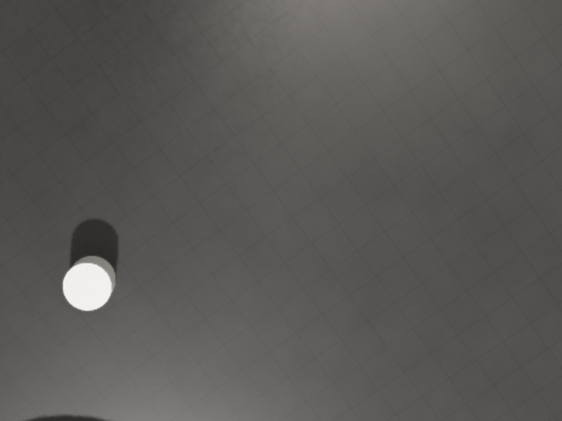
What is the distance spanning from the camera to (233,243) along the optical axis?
1.287 feet

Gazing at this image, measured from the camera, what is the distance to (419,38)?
38.7cm

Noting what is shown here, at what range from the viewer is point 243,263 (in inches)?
15.51

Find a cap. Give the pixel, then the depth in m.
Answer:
(89, 283), 0.372 m

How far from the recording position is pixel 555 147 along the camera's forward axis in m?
0.399

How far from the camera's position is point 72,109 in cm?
37.8

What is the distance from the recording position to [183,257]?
391 mm

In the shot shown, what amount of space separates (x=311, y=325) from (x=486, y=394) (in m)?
0.090

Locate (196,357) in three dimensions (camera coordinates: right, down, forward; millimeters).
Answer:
(-40, 69, 398)

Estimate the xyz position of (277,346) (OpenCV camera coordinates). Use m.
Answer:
(-0.002, 0.064, 0.401)

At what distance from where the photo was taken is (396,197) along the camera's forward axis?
39.6 cm

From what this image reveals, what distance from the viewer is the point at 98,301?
0.373 m
